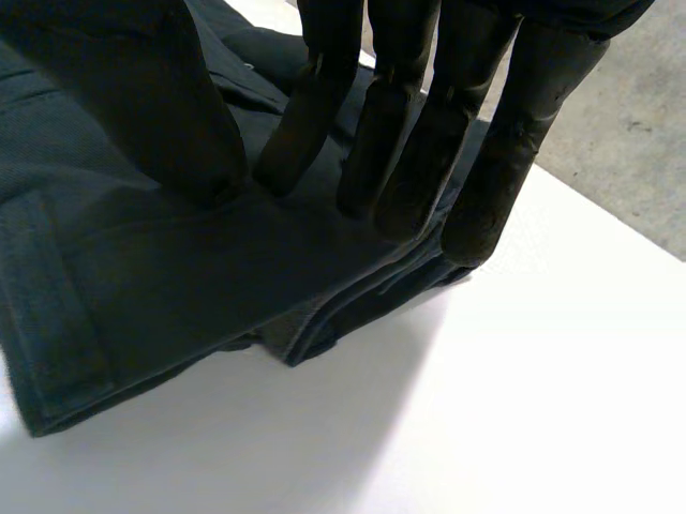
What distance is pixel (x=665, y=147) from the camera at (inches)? approx. 21.3 inches
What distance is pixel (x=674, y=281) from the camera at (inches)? approx. 17.9 inches
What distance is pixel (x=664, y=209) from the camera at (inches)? approx. 22.2 inches
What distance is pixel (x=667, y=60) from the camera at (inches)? approx. 20.2 inches
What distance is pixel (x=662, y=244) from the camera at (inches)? approx. 22.7 inches
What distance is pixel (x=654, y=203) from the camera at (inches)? approx. 22.3 inches
